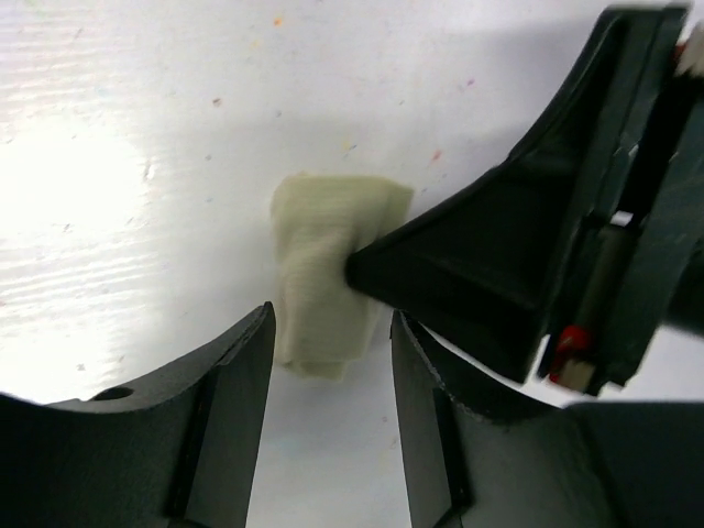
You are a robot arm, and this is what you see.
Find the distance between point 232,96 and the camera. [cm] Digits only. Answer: 17.8
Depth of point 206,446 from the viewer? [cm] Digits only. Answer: 8.0
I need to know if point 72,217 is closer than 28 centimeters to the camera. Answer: yes
